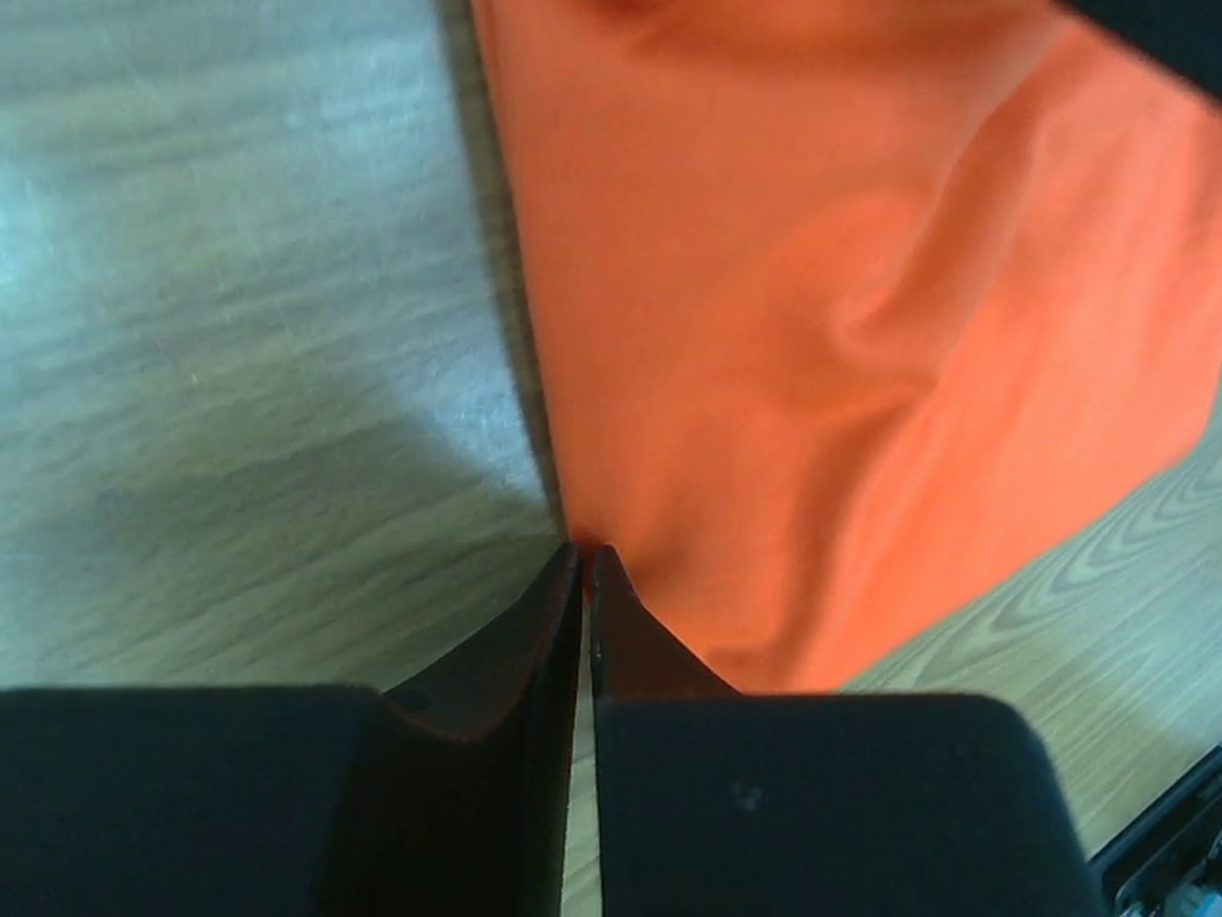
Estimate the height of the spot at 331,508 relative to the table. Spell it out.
zero centimetres
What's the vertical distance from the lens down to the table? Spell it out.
thirteen centimetres
